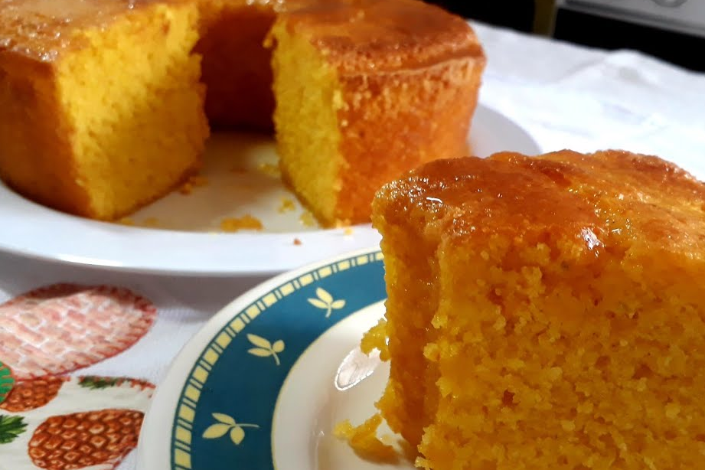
Question: what is distance of the orange cake crumb at (367, 440) to the camera
[A] 0.80 m [B] 0.39 m [C] 0.19 m
Answer: C

Question: quick check: the spot at (698, 411) or the spot at (76, 249) closer to cam?
[A] the spot at (76, 249) [B] the spot at (698, 411)
Answer: B

Question: Tell me how far it is between the spot at (560, 244) and the orange cake crumb at (367, 440). Round it.
Answer: 0.06 m

Question: In the actual world, the spot at (698, 411) is how far from the spot at (76, 249)?
[A] 0.15 m [B] 0.29 m
Answer: A

Question: Estimate the camera's range to the spot at (452, 418).
[A] 0.09 m [B] 0.17 m [C] 0.36 m [D] 0.73 m
Answer: B

Question: How far is the spot at (560, 244) from me, looking through this camera?
[A] 0.09 m [B] 0.30 m [C] 0.16 m
Answer: C

